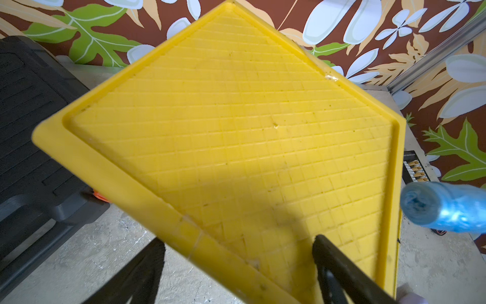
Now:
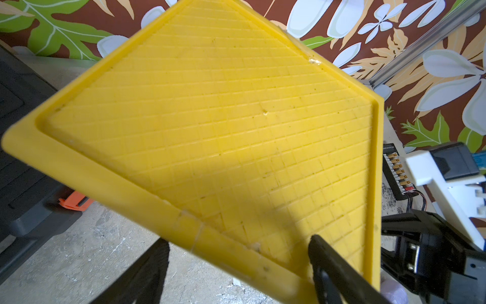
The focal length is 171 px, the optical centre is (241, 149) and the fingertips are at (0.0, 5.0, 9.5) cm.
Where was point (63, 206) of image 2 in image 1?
[96, 196]
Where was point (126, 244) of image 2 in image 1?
[147, 237]
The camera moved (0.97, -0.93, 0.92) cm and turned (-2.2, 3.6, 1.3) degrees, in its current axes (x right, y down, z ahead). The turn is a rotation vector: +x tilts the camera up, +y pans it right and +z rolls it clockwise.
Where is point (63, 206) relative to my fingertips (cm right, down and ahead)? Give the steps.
Match in image 1: (96, 196)
Lens distortion: small
With the camera's turn undone = (96, 196) rotated by (2.2, -3.6, -1.3) degrees = (79, 195)
Parallax in x = 79 − 63 = 16 px
Pixels from centre = 79 − 241 = -162 px
Depth = (focal length × move right − pixels from centre × move ahead) / parallax = (171 × 0.97 − (-162) × 0.92) / 16 = (165.87 − (-149.04)) / 16 = 314.91 / 16 = 19.7 cm
Right of the camera ≈ -20.7 cm
Down from the camera ≈ 6.2 cm
Offset = (right, down, depth) − fingertips = (-20.7, 6.2, 19.7) − (0.0, 5.0, 9.5) = (-20.7, 1.2, 10.2) cm
Would the fingertips close on that exact spot? no
